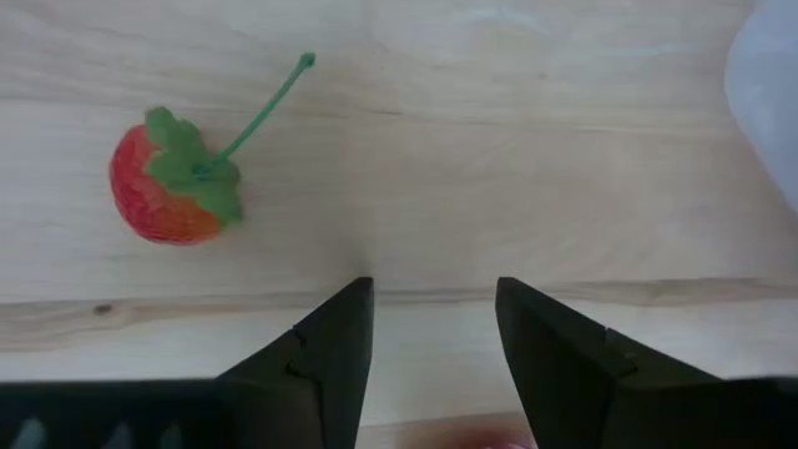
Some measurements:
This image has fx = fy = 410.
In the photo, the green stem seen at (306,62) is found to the left of the gripper.
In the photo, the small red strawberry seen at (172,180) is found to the left of the gripper.
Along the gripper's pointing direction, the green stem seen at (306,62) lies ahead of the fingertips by 0.6 cm.
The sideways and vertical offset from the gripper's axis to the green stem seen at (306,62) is 3.3 cm to the left and 5.9 cm up.
